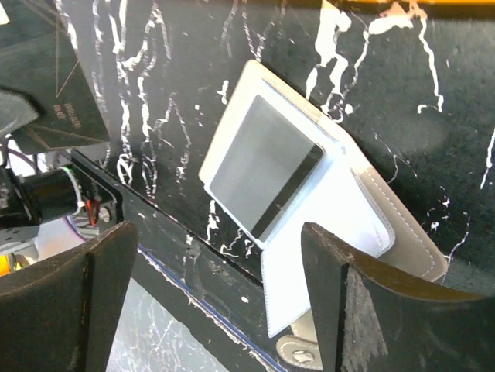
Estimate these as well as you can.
<question>if the hand moves 12 cm straight ahead, does it still fall short of the thin dark card near <37, 77></question>
<answer>No</answer>
<question>Forward distance along the gripper's axis, fingertips to the silvery credit card near <264, 167>? No need to be exact.</question>
<answer>6 cm</answer>
<question>teleop check: sideways distance from claw to the thin dark card near <37, 77>? No need to be exact.</question>
<answer>9 cm to the left</answer>
<question>Determine whether the silvery credit card near <264, 167> is positioned to the right of the gripper in the frame.</question>
<answer>Yes</answer>
